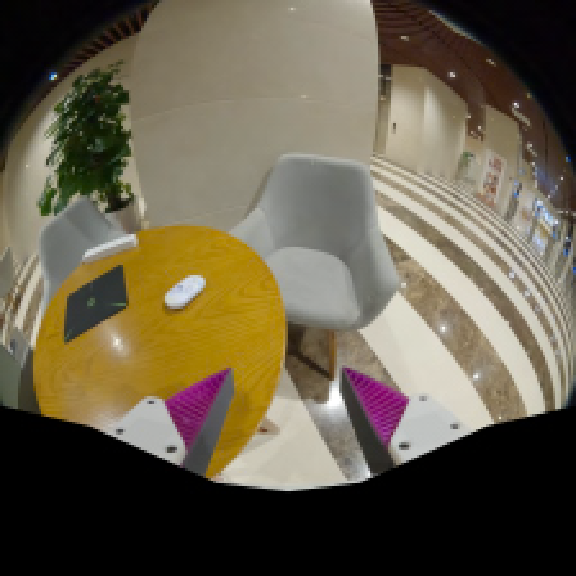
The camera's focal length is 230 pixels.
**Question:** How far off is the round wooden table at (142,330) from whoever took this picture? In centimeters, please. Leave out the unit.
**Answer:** 38.7

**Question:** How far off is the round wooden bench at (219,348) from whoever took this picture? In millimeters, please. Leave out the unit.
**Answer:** 374

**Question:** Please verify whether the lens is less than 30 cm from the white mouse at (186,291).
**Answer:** no

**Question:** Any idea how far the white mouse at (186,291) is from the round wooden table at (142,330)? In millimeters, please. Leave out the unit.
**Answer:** 128

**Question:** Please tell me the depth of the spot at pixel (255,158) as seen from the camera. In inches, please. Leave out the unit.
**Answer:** 40.6

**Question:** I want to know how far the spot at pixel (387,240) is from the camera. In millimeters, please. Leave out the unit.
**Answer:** 2179

